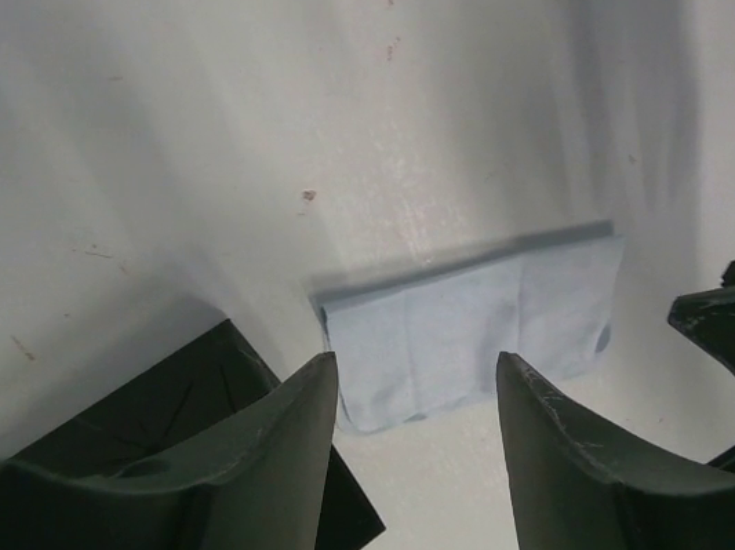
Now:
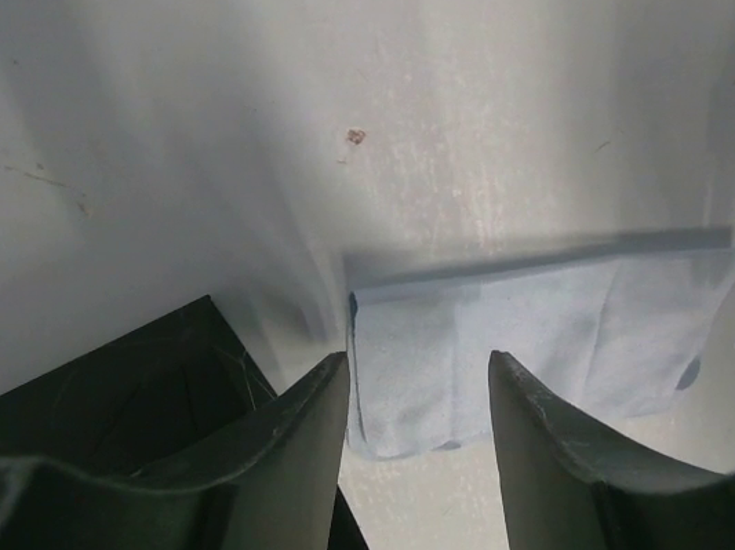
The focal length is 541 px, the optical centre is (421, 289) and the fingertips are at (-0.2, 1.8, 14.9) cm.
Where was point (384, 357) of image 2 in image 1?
[354, 353]
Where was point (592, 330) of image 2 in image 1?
[514, 313]
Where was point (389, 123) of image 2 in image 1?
[331, 182]
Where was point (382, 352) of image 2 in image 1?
[352, 349]
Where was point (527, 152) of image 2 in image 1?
[436, 187]
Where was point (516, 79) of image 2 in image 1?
[417, 138]
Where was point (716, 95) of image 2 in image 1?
[570, 127]
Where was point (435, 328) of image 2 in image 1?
[389, 326]
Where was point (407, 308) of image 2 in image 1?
[365, 313]
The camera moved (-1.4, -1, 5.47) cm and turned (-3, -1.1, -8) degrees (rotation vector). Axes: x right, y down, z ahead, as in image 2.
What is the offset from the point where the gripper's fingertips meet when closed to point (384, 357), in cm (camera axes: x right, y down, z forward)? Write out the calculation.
In image 1: (354, 353)
Lens distortion: small
With the camera's turn undone = (354, 353) rotated by (3, 1.1, 8) degrees = (359, 315)
Disparity in y = 315 - 357 = -42 px
Pixels from centre = 315 - 289 = 26 px
Depth = (focal length * move down - pixels from centre * move ahead) / disparity = (541 * (-1) - 26 * 5.47) / (-42) = (-541 - 142.22) / (-42) = -683.22 / (-42) = 16.3 cm
Right of the camera = (x - centre x) * depth / focal length = (384 - 421) * 16.3 / 541 = -1.1 cm
Down from the camera = (y - centre y) * depth / focal length = (357 - 289) * 16.3 / 541 = 2.0 cm
Offset = (right, down, depth) - fingertips = (-1.1, 2.0, 16.3) - (-0.2, 1.8, 14.9) = (-0.9, 0.2, 1.4) cm
If I closed now, would that point be between the fingertips? maybe
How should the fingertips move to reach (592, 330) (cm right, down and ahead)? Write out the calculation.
In image 1: (514, 313)
Lens distortion: small
With the camera's turn undone = (514, 313) rotated by (3, 1.1, 8) degrees = (522, 298)
Disparity in x = 522 - 592 = -70 px
Pixels from centre = 522 - 421 = 101 px
Depth = (focal length * move right - pixels from centre * move ahead) / disparity = (541 * (-1.4) - 101 * 5.47) / (-70) = (-757.4 - 552.47) / (-70) = -1309.87 / (-70) = 18.7 cm
Right of the camera = (x - centre x) * depth / focal length = (592 - 421) * 18.7 / 541 = 5.9 cm
Down from the camera = (y - centre y) * depth / focal length = (330 - 289) * 18.7 / 541 = 1.4 cm
Offset = (right, down, depth) - fingertips = (5.9, 1.4, 18.7) - (-0.2, 1.8, 14.9) = (6.1, -0.4, 3.8) cm
If I closed now, would that point be between the fingertips? no
